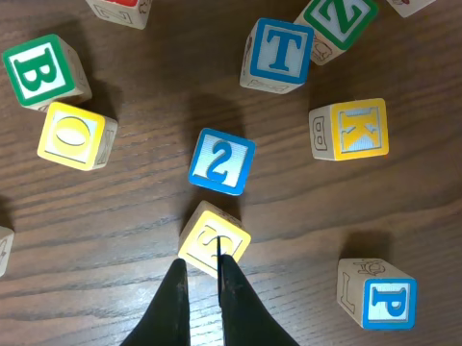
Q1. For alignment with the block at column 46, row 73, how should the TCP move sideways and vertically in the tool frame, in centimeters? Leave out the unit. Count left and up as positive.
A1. (+7.6, +5.1)

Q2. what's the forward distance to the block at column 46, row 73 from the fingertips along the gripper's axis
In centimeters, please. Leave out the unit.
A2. 9.1

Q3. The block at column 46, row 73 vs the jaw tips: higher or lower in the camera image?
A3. higher

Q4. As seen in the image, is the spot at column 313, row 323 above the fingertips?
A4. no

